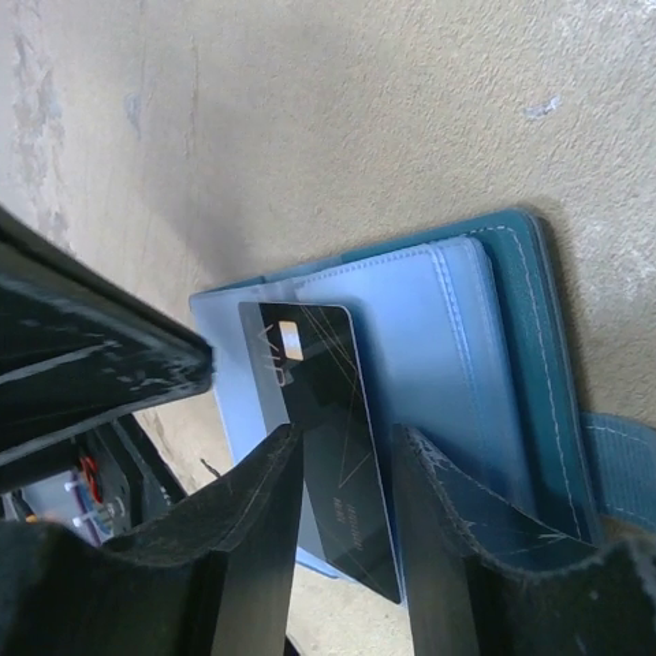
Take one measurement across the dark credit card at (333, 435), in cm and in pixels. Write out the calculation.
Physical size ≈ 8.5 cm
Endpoints: (294, 304), (380, 594)
Size in the image = √((380 - 294)² + (594 - 304)²) = 302 px
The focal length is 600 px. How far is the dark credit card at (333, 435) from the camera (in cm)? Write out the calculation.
Depth = focal length · physical size / size in the image = 600 · 8.5 / 302 = 16.9 cm
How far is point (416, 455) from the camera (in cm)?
11.6
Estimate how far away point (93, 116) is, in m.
0.275
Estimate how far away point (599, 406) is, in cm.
11.3
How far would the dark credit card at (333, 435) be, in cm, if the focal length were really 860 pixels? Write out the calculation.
Depth = focal length · physical size / size in the image = 860 · 8.5 / 302 = 24.2 cm
